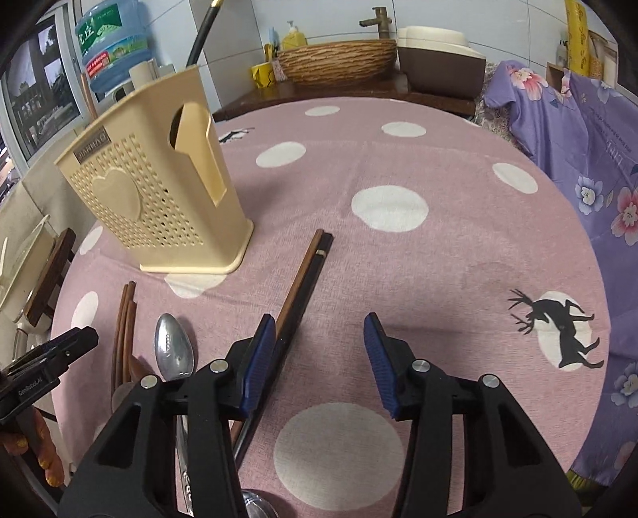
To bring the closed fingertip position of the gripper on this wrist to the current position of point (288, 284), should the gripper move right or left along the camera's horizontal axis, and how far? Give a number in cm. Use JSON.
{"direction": "left", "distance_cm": 2.4}

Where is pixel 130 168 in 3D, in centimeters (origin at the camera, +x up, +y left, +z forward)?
(5.6, 12.0, 11.4)

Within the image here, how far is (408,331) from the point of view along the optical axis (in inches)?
5.56

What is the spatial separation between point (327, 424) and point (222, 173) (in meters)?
0.186

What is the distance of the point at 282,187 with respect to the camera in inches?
10.37

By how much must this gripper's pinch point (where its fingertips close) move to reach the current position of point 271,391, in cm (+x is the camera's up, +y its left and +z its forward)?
(-4.4, 3.0, 0.1)

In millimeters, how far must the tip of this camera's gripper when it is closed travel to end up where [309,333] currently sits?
27

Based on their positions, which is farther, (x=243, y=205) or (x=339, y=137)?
(x=339, y=137)

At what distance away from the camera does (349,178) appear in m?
0.254

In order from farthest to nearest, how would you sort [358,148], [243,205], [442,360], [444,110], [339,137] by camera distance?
[444,110], [339,137], [358,148], [243,205], [442,360]

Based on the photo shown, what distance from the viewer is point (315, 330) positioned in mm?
153

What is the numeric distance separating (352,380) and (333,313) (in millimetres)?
47

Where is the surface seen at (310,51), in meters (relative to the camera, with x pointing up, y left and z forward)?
(0.546, 0.023, 0.481)

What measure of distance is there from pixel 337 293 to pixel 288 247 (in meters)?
0.061

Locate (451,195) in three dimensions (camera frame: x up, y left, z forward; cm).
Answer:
(6.2, -13.2, 21.5)

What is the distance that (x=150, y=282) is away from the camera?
20.4 cm

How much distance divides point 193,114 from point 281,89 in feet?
2.411

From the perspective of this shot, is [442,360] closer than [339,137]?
Yes

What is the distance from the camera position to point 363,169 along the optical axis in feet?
0.863

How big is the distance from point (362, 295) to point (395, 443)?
100 mm

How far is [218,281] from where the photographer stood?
0.625ft

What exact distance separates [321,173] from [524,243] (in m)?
0.227

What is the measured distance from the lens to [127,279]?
0.214 meters

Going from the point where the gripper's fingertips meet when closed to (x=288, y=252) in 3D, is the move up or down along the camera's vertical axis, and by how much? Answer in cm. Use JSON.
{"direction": "up", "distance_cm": 4.0}

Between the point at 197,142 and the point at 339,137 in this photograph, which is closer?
the point at 197,142

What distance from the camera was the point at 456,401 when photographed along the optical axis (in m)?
0.059

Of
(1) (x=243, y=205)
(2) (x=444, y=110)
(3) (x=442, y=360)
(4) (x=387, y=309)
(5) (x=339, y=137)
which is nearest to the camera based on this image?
(3) (x=442, y=360)
